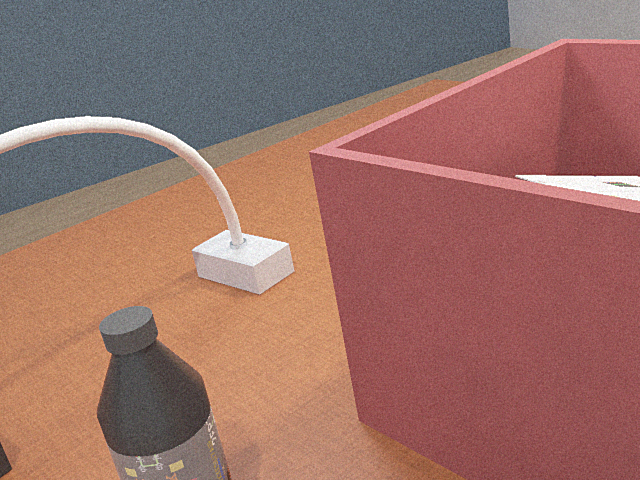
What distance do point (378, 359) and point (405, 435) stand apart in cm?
6.2

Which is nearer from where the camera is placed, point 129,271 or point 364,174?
point 364,174

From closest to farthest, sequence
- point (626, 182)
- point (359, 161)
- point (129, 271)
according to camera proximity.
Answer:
point (359, 161) < point (626, 182) < point (129, 271)

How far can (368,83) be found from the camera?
4.578 m

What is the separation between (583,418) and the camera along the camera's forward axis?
1.303ft

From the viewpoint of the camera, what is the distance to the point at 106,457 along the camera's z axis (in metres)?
0.586

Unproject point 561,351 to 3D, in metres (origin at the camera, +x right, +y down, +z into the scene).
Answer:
(0.127, 0.058, 0.389)

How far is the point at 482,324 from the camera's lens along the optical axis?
42.6cm

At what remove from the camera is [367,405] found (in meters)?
0.555

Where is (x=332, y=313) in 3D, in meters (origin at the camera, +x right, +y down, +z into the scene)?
(0.012, 0.072, 0.727)

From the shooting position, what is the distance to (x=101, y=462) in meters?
0.581

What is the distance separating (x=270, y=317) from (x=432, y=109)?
0.297m

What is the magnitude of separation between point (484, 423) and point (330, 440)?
0.140 meters

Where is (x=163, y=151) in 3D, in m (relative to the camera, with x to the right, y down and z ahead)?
(-0.846, -0.479, 4.017)

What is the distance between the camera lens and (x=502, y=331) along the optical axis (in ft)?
1.366

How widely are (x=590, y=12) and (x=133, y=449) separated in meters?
4.619

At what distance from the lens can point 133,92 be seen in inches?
151.34

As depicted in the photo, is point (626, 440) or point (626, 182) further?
point (626, 182)

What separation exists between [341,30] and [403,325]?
410.3 cm

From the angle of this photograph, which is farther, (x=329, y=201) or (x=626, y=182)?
(x=626, y=182)

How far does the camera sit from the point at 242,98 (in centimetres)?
417.0

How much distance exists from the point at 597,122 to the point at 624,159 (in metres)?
0.039

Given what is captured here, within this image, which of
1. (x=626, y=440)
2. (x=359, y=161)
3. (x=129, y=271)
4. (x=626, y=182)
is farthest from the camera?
(x=129, y=271)
